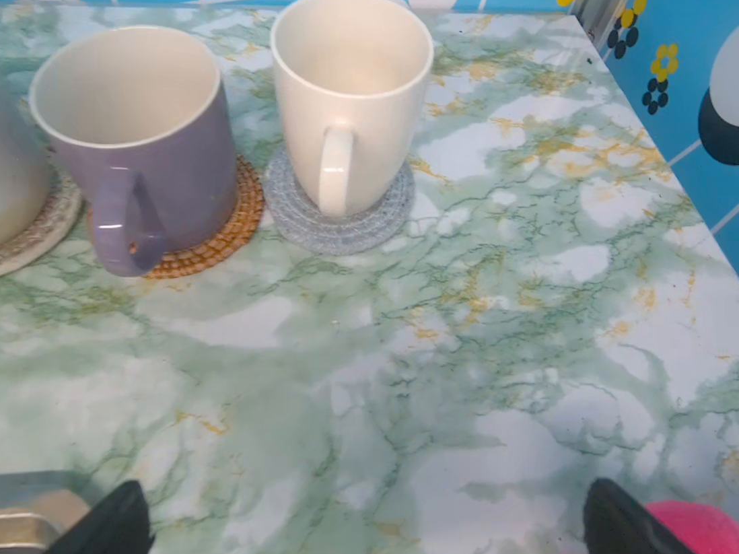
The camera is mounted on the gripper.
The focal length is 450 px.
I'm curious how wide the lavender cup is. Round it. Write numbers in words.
Eight centimetres

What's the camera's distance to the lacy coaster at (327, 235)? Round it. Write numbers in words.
Twenty-eight centimetres

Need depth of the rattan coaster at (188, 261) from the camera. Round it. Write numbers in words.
Twenty-seven centimetres

